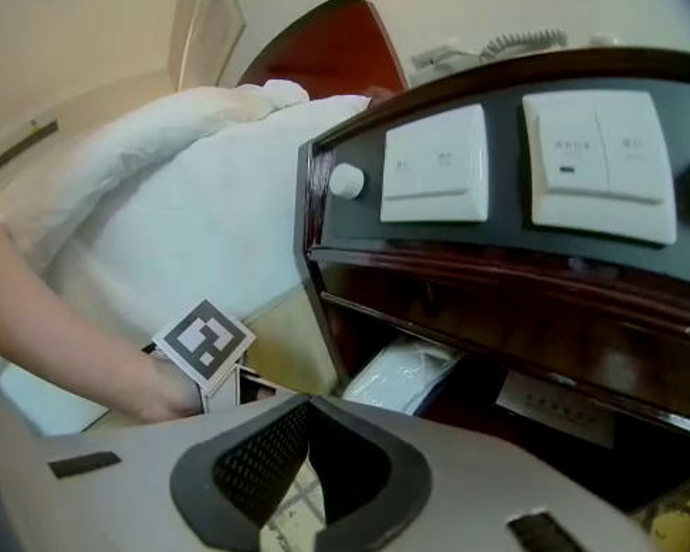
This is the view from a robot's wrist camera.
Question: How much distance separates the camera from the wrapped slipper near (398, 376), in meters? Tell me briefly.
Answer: Depth: 0.294 meters.

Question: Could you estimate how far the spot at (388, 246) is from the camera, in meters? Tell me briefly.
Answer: Around 0.194 meters.

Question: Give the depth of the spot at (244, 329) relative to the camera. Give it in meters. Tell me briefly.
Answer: Somewhere near 0.178 meters.

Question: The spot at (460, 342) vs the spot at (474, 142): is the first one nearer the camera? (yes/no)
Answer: no

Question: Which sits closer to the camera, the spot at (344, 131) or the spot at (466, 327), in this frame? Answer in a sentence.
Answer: The spot at (466, 327) is nearer.

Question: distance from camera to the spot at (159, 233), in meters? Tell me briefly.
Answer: 0.197 meters.

